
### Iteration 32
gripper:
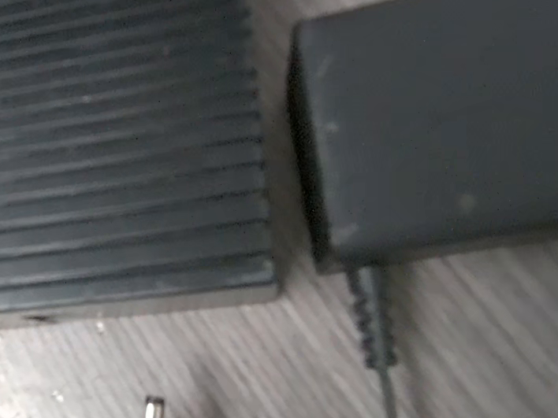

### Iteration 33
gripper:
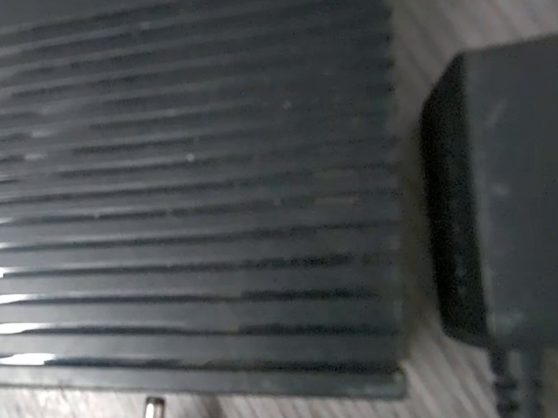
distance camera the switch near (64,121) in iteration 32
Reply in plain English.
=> Looks like 8.6cm.
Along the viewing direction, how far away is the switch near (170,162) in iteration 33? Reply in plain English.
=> The camera is 7.8cm from the switch near (170,162) in iteration 33.
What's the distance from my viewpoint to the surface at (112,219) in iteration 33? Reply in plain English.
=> The surface at (112,219) in iteration 33 sits about 7.7cm away.
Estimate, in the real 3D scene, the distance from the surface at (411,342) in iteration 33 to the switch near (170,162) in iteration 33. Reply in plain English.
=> Roughly 4.8cm in a straight line.
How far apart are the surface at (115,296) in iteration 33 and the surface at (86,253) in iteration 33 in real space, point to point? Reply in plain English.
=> About 0.8cm apart.
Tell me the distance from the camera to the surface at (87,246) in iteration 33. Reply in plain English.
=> It's roughly 7.6cm from the lens.
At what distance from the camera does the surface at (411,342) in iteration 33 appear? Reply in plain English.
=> 9.2cm or so.
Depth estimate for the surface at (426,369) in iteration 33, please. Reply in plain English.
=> It's about 9.2cm away.
